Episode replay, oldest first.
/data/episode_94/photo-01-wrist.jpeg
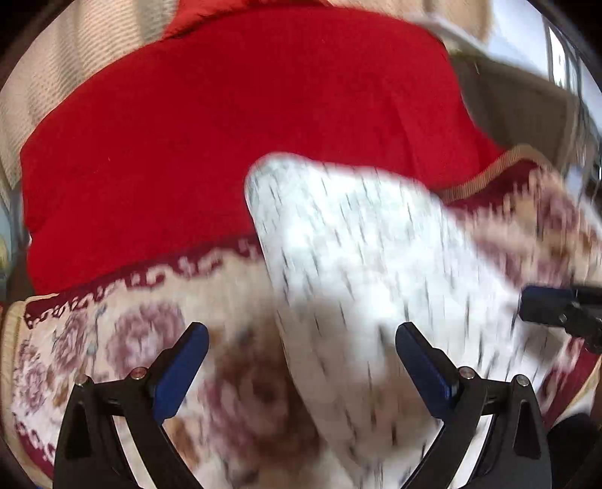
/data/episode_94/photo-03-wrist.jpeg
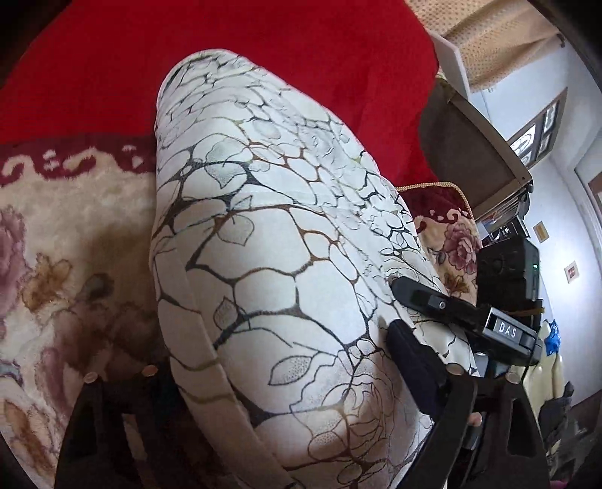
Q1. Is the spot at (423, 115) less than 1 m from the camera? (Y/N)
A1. Y

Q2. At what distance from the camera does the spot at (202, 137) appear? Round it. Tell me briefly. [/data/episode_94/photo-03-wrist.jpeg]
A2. That's 0.10 m.

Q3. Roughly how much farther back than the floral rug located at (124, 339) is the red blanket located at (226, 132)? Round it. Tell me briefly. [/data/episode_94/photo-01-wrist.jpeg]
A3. Around 0.14 m, I think.

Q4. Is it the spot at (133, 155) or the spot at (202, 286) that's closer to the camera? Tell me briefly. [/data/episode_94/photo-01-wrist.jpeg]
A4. The spot at (202, 286).

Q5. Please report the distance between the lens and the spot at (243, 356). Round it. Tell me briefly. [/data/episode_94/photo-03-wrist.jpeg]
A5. I'd estimate 0.07 m.

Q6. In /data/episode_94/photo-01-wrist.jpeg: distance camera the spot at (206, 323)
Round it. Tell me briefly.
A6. Estimated at 0.22 m.

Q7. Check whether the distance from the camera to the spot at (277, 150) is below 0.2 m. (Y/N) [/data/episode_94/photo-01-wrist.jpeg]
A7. N

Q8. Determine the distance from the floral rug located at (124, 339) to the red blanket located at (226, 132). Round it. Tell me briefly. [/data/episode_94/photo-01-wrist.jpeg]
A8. Estimated: 0.36 m.

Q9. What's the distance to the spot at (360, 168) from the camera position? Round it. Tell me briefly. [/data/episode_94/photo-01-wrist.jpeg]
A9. The depth is 0.38 m.

